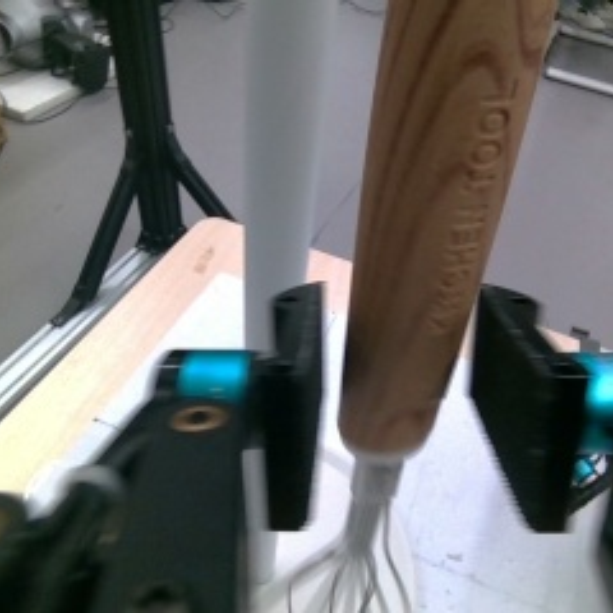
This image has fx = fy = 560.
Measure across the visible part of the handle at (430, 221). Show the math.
Physical span ≈ 2.1 cm
Edges: (361, 211), (495, 232)
Span in pixels = √((495 − 361)² + (232 − 211)²) = 136 px
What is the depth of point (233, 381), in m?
0.080
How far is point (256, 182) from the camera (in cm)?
13.9
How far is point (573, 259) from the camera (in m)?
1.628
